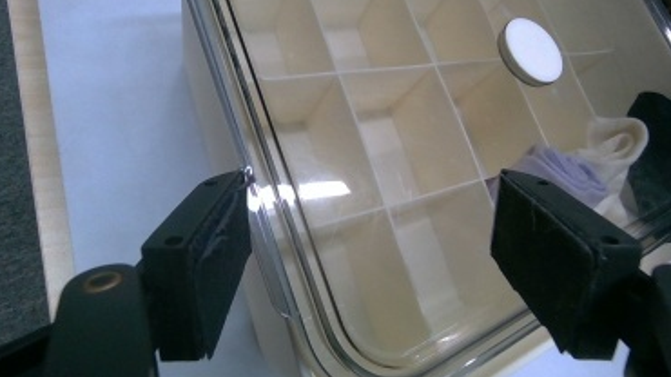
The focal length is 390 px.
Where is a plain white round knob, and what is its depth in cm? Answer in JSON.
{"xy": [530, 51], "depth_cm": 18.3}
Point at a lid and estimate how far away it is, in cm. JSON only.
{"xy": [388, 113], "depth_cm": 24.0}
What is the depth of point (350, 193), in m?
0.18
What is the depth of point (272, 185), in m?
0.10
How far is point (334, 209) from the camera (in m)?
0.20
